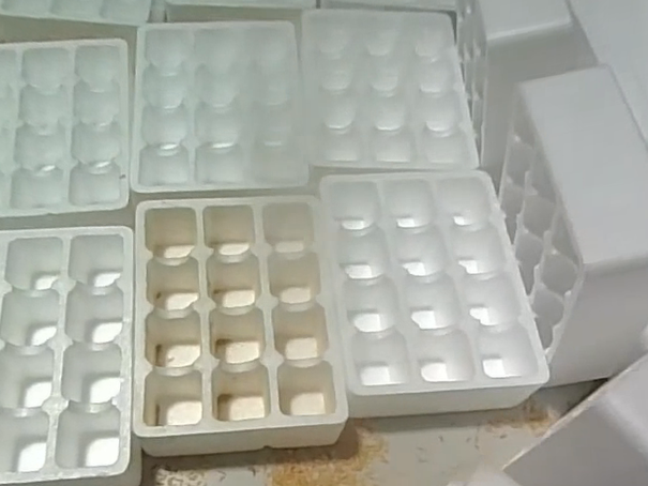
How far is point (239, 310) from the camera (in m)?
0.574
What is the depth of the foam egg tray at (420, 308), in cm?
63.1
